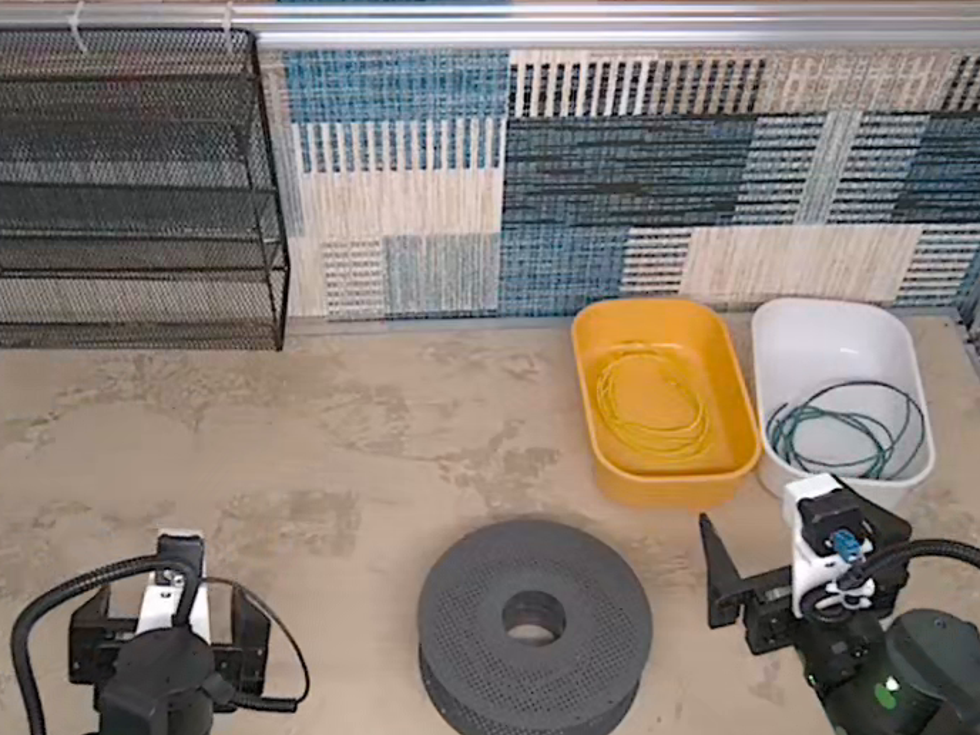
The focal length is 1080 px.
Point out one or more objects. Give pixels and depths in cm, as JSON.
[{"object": "green cable", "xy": [848, 429], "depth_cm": 113.6}]
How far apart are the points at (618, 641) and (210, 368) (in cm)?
56.4
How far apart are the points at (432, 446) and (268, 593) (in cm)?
23.7
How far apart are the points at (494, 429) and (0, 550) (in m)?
0.507
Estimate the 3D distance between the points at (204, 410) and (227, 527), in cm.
16.4
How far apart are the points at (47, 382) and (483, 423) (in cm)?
48.5
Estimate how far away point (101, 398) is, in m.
1.177
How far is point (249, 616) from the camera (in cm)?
78.7
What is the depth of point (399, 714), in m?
0.932
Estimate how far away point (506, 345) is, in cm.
120.6
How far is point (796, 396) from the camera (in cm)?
115.0
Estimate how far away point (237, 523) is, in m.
1.062
